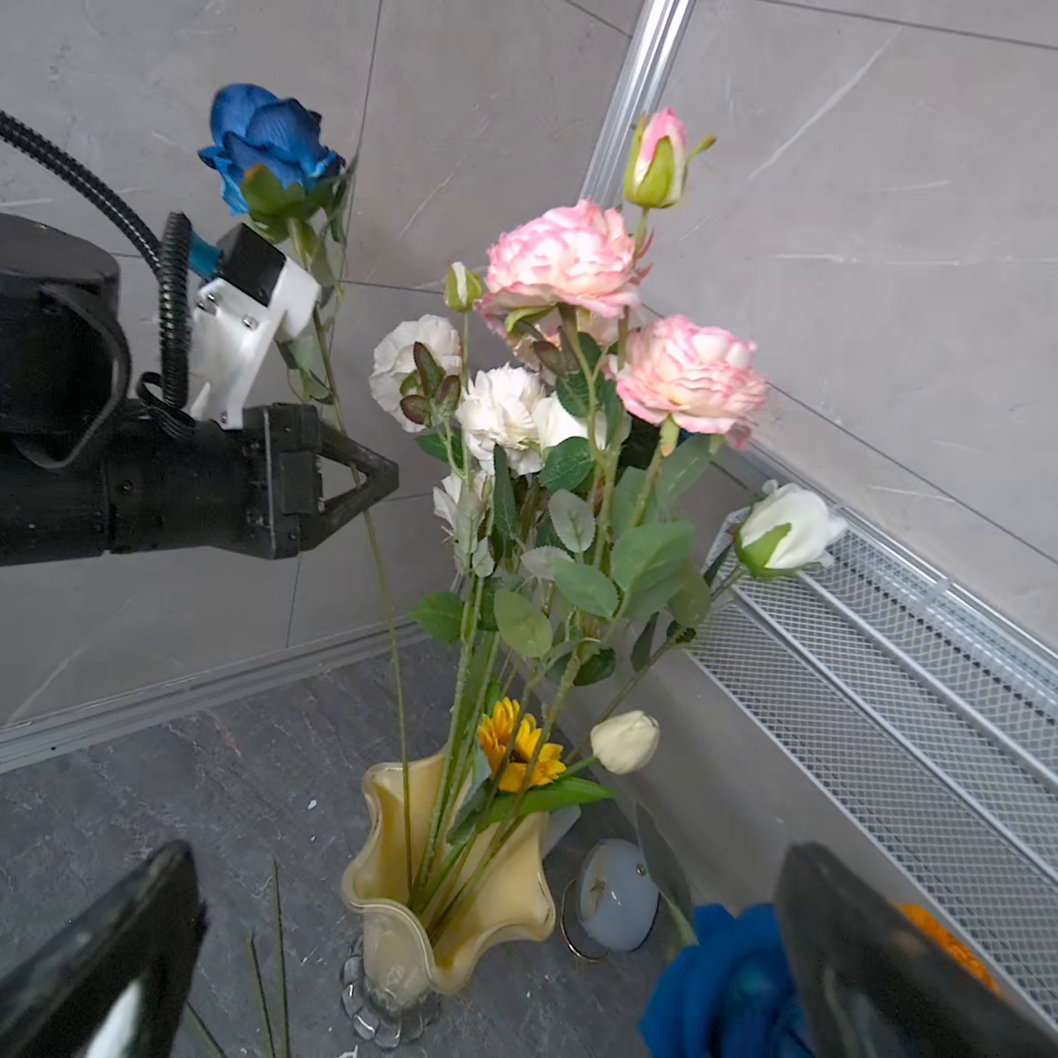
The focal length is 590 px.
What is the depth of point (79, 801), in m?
0.552
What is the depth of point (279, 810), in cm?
60.0
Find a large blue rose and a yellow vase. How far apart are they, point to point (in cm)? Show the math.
Large blue rose: at (264, 130), depth ~ 27.7 cm
Yellow vase: at (429, 964), depth ~ 33.8 cm
Gap across the image ~ 41.2 cm
Depth gap = 33.8 - 27.7 = 6.1 cm
Straight-line distance = sqrt(gap across the image**2 + depth gap**2) = sqrt(41.2**2 + 6.1**2) = 41.6 cm
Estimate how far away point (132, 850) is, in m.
0.535
